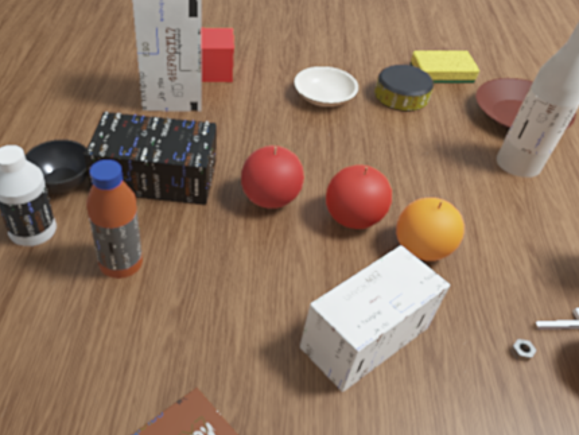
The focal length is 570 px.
closer to camera: the bottle at pixel <22, 198> or the sponge at pixel <446, 66>?
the bottle

Tell me the distance from the viewpoint to the box at pixel <158, 155>.
690 mm

I wonder if pixel <423, 23> is further away from the camera than pixel <414, 92>. (Y/N)
Y

Tell me the distance from the viewpoint to pixel <116, 299>.
612 mm

Work out how far pixel <449, 7> is from the camera's viewpoint.
1186 mm

How far back is pixel <275, 127> relative to pixel <105, 271>, as seen by the camera?
233 mm

How far is pixel <275, 151> from where the picture was taken?
696 mm

